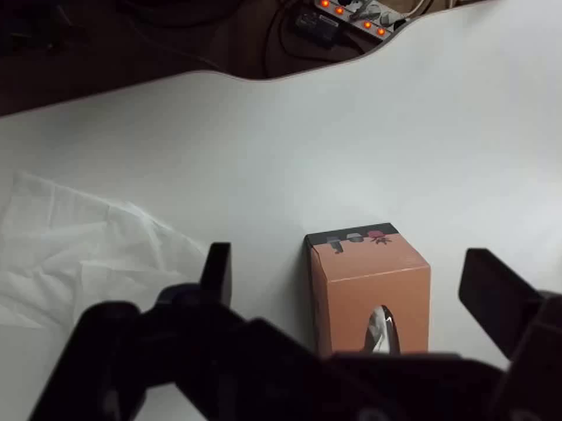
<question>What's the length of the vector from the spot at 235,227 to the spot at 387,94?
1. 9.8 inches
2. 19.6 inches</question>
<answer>1.</answer>
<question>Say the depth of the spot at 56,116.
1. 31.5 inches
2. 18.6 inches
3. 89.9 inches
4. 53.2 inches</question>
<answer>2.</answer>
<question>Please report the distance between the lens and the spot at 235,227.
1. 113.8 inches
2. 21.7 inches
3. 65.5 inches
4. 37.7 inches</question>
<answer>2.</answer>
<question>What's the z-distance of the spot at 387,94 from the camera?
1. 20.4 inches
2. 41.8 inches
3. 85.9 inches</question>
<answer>1.</answer>
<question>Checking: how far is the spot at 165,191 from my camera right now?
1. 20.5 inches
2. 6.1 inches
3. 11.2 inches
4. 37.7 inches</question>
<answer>1.</answer>
